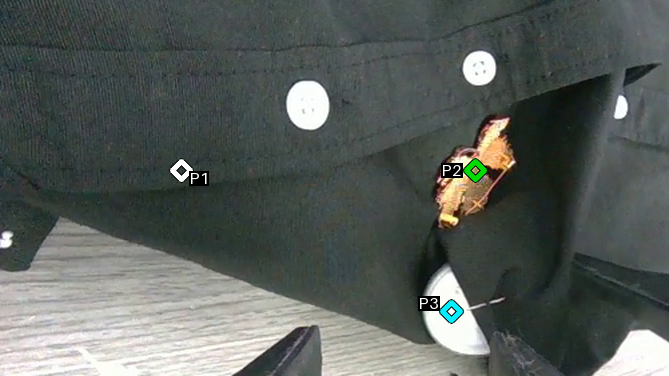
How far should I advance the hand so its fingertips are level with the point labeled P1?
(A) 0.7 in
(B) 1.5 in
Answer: A
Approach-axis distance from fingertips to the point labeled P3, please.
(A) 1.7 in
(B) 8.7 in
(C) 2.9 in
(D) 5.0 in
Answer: A
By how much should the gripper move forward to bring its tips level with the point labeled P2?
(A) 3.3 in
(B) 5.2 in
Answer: A
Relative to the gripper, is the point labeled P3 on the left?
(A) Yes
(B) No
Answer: B
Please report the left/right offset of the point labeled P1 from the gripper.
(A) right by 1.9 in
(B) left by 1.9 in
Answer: B
